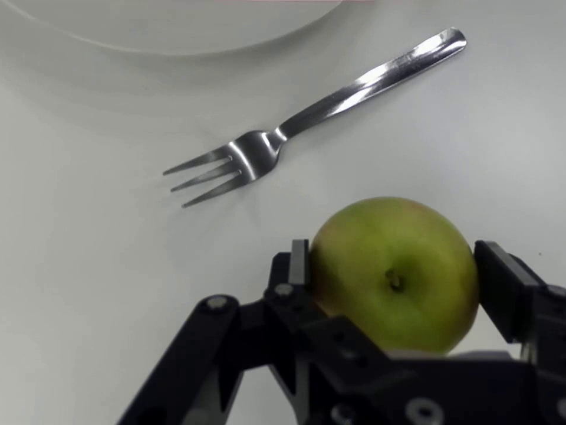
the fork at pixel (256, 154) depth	21.7 cm
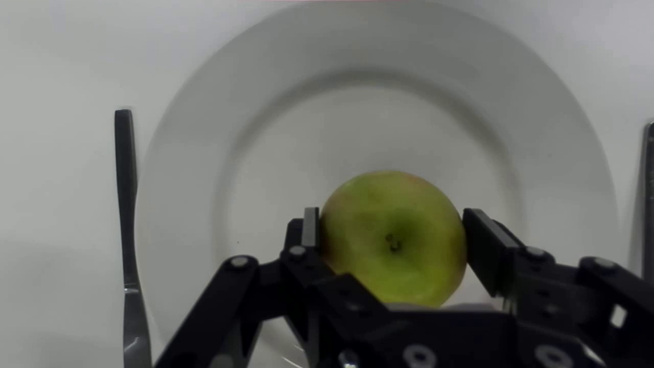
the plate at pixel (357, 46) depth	20.1 cm
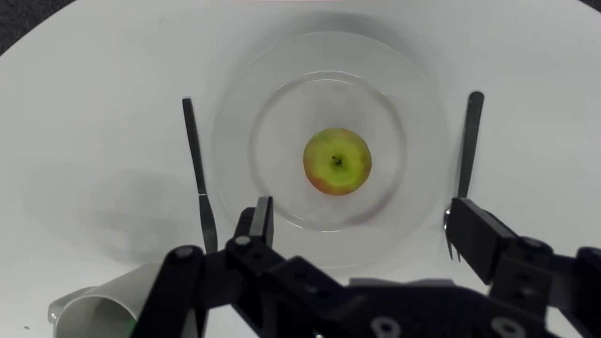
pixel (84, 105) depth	38.7 cm
